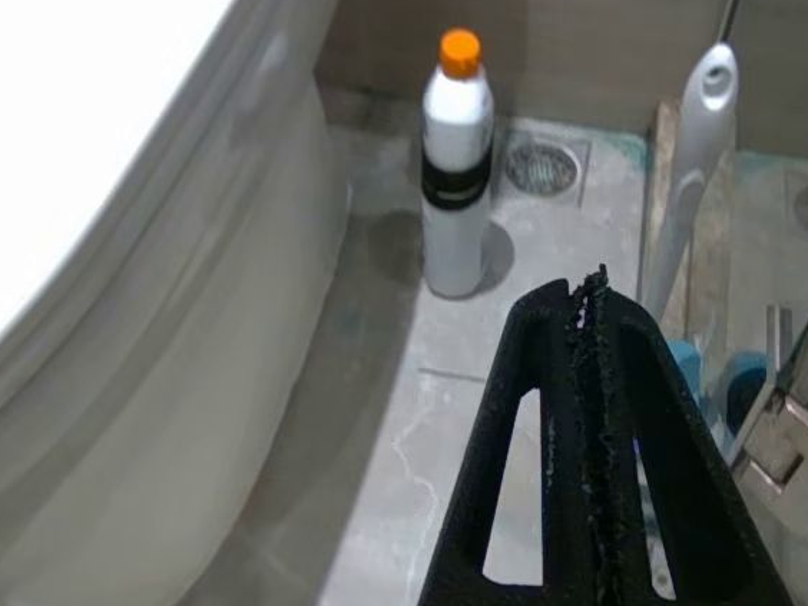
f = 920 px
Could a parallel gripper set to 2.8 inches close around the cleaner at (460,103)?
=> yes
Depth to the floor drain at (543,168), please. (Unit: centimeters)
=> Around 94.6 centimeters.
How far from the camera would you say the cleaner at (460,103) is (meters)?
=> The depth is 0.702 meters.
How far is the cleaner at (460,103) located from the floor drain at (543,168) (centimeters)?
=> Estimated: 25.6 centimeters.
